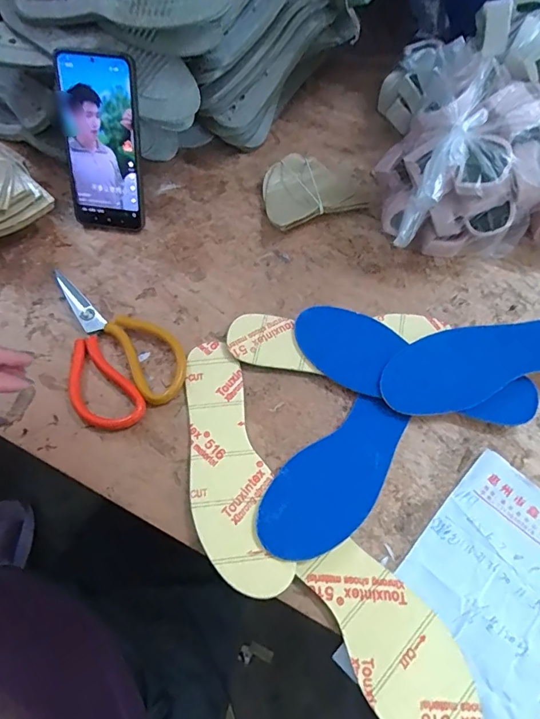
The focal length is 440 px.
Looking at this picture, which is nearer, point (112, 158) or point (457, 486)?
point (457, 486)

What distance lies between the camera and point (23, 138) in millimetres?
528

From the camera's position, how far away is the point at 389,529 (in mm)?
355

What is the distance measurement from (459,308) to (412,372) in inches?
4.12

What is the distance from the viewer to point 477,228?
438 mm

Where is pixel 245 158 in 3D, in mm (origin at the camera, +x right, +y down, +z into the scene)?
(-30, -251, 549)

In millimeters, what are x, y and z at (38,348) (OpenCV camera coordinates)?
(-227, -10, 431)

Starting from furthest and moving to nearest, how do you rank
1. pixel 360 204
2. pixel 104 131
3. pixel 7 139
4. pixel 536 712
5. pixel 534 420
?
pixel 7 139 → pixel 360 204 → pixel 104 131 → pixel 534 420 → pixel 536 712

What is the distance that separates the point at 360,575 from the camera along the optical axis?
0.333 meters

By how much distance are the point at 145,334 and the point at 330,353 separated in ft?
0.601

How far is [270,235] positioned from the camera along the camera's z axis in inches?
19.42

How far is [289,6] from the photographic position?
461 millimetres

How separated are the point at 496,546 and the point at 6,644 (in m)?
0.402

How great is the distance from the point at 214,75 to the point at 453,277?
1.089 feet

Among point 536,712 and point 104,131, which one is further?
point 104,131

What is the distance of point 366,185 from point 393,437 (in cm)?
30.9

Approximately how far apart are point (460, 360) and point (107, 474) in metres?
0.327

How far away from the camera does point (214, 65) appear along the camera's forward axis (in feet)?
1.492

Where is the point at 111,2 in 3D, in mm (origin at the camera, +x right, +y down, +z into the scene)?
(-138, -313, 384)

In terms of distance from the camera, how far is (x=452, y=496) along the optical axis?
366 mm

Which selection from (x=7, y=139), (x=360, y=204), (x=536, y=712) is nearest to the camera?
(x=536, y=712)

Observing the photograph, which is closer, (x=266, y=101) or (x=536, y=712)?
(x=536, y=712)

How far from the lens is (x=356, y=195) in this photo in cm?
50.7
